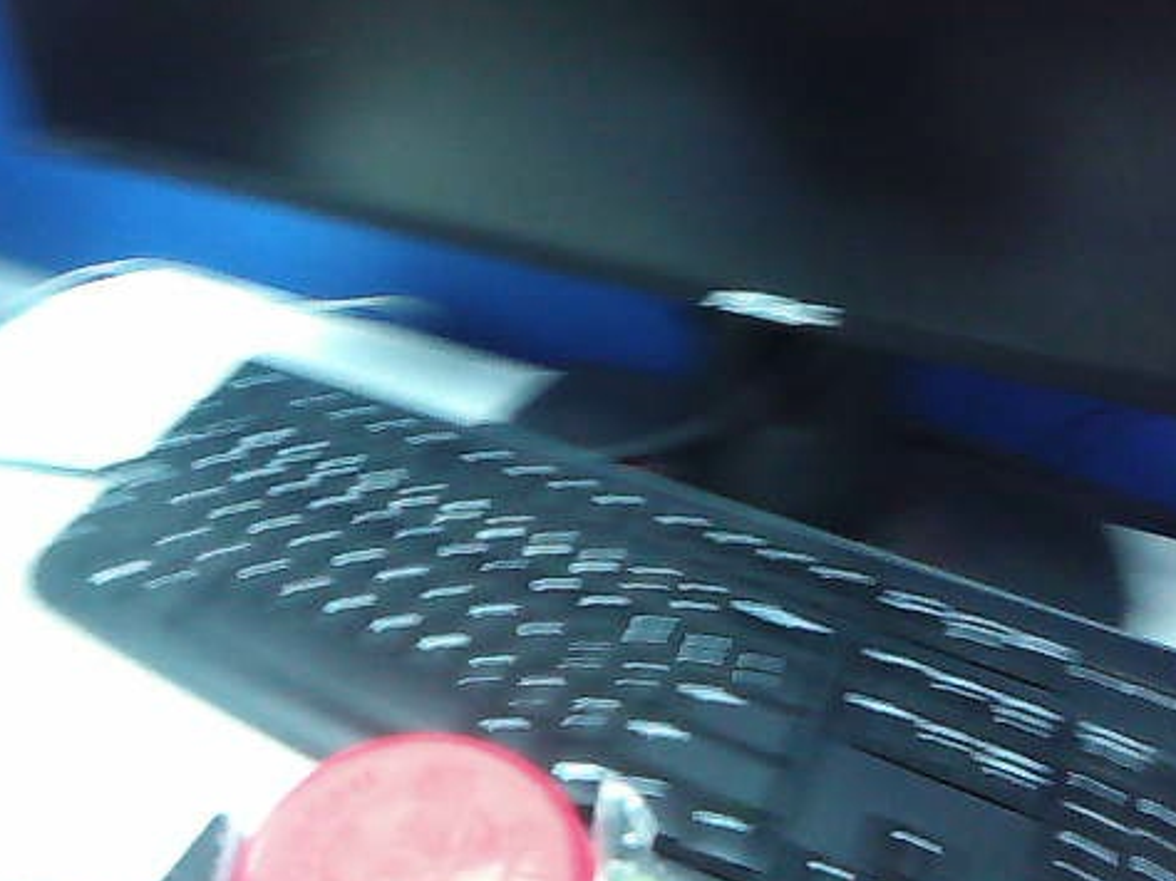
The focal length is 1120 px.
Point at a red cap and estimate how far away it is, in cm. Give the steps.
Location: (423, 864)
Opposite edges: (239, 862), (591, 862)
Apparent size = 591 - 239 = 352 px
Physical size ≈ 2.9 cm
Depth = focal length × physical size / apparent size = 1120 × 2.9 / 352 = 9.2 cm
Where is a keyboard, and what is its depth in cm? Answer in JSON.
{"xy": [919, 778], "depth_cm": 33.5}
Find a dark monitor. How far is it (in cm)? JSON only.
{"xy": [941, 73], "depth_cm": 28.1}
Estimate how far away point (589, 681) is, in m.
0.37
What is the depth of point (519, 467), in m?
0.44
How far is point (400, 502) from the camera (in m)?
0.43
